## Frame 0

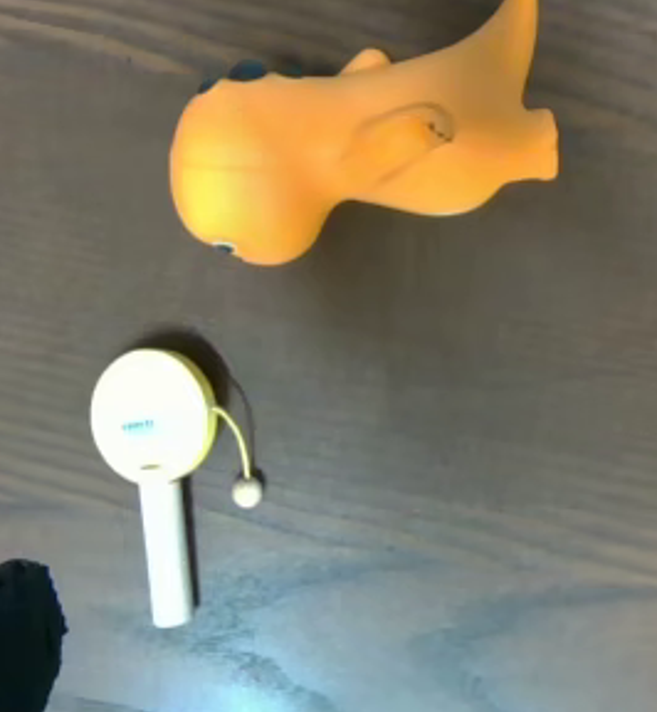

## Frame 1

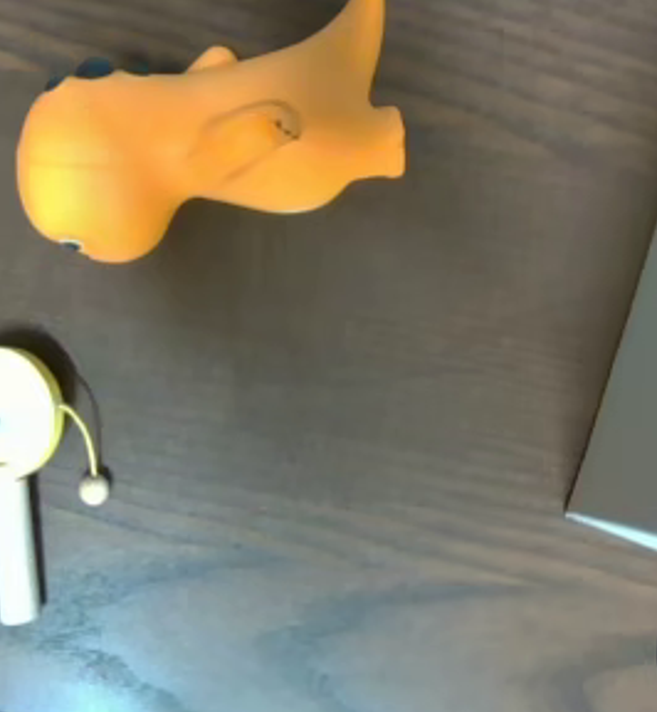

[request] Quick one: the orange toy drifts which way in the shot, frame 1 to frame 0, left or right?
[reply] right
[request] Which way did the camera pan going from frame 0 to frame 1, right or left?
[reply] right
